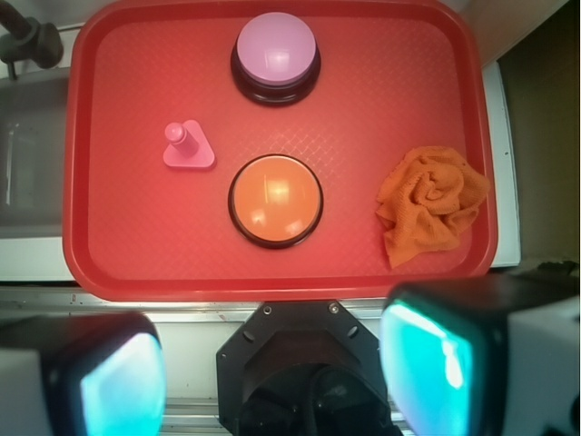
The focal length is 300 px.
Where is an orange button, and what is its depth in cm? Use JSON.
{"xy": [275, 201], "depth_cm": 24.3}
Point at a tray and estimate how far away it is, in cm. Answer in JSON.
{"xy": [91, 262], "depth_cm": 26.6}
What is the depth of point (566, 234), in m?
0.244
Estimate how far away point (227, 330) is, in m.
0.270
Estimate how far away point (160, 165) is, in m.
0.277
